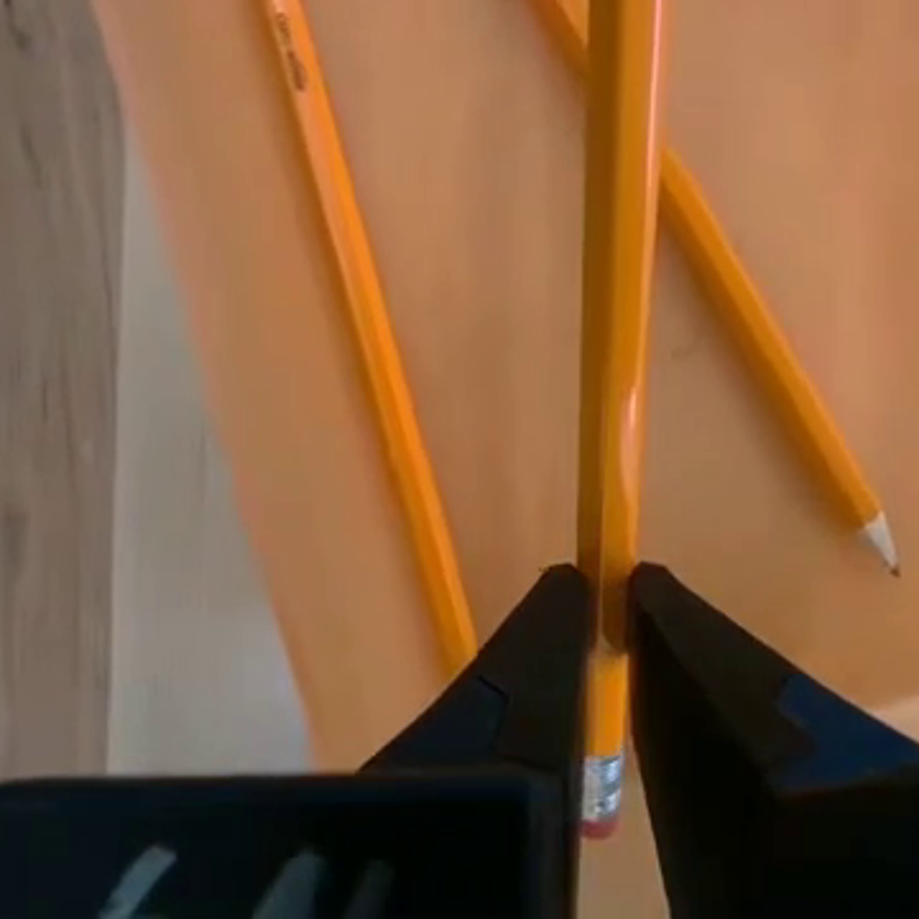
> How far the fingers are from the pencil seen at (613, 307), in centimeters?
Around 4.0 centimeters to the pencil seen at (613, 307).
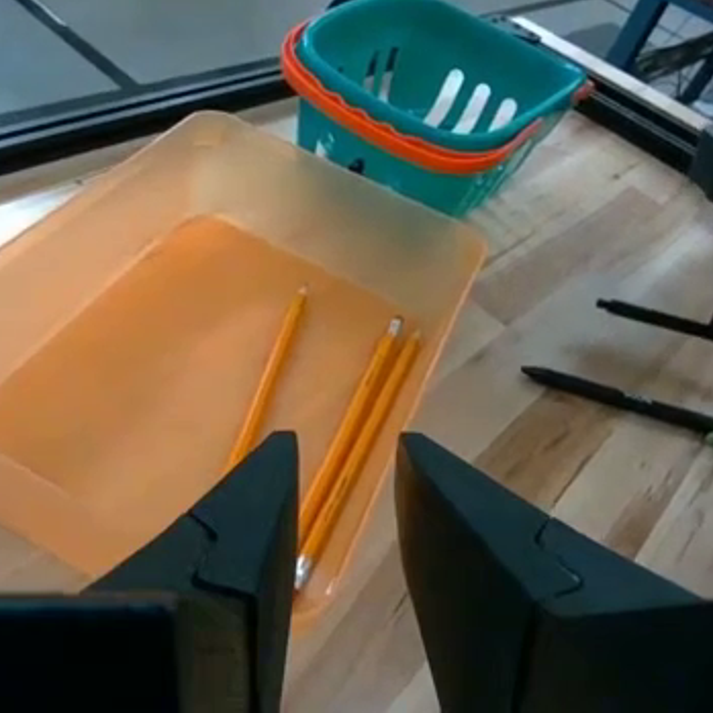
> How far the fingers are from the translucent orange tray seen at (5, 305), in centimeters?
Around 23.5 centimeters to the translucent orange tray seen at (5, 305).
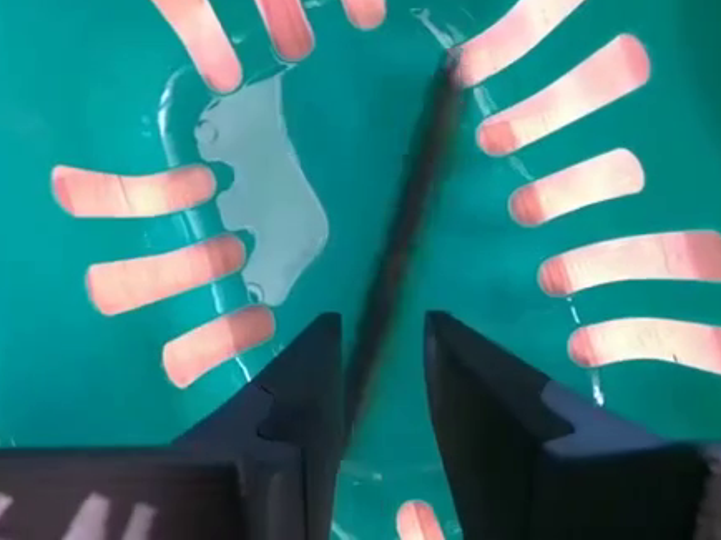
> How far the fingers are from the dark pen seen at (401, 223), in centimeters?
Around 8.3 centimeters to the dark pen seen at (401, 223).
